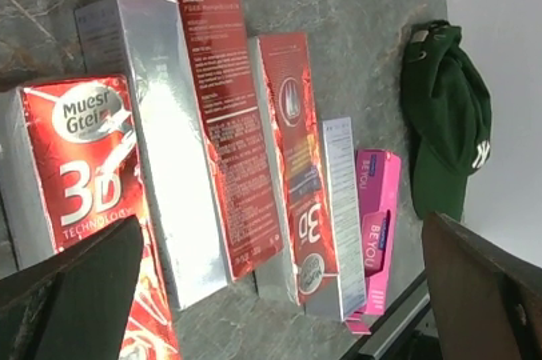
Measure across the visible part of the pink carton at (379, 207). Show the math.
Physical span ≈ 16.0 cm
Opposite edges: (379, 150), (379, 315)
Apparent span = 315 − 150 = 165 px
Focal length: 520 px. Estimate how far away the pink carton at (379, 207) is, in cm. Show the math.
Depth = focal length × physical span ÷ apparent span = 520 × 16.0 ÷ 165 = 50.4 cm
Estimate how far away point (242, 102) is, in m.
0.329
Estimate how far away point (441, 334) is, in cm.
13.0
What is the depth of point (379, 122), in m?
0.577
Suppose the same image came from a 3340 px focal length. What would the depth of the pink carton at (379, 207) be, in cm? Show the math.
Depth = focal length × physical span ÷ apparent span = 3340 × 16.0 ÷ 165 = 323.9 cm
